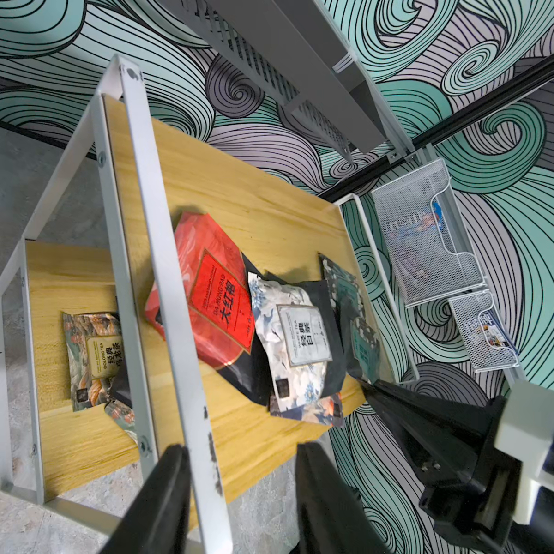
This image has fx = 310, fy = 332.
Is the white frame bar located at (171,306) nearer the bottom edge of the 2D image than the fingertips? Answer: No.
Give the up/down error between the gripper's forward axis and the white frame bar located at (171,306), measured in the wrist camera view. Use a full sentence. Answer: In the gripper's frame, the white frame bar located at (171,306) sits relative to its pointing line, up or down, at 25 millimeters up.
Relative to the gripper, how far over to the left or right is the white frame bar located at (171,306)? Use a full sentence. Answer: I need to move sideways to line up with the white frame bar located at (171,306), and the move is 28 millimeters to the left.
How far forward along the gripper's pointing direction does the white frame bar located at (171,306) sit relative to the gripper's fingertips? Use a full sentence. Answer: The fingertips would come level with the white frame bar located at (171,306) after a forward move of 43 millimeters.
